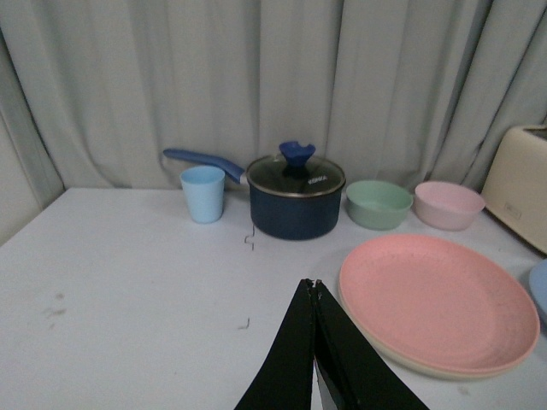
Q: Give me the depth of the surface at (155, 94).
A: 58.7 centimetres
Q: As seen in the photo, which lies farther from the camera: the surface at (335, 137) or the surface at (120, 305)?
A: The surface at (335, 137)
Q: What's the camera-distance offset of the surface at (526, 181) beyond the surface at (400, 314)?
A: 13.6 centimetres
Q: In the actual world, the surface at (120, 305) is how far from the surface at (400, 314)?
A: 35.7 centimetres
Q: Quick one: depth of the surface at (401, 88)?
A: 58.0 centimetres
